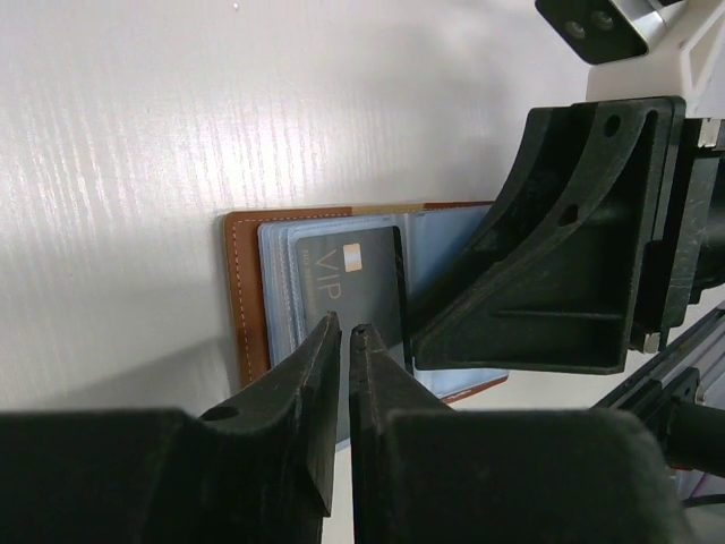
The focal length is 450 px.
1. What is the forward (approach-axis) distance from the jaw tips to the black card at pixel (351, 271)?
About 4 cm along the axis.
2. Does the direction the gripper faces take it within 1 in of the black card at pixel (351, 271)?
Yes
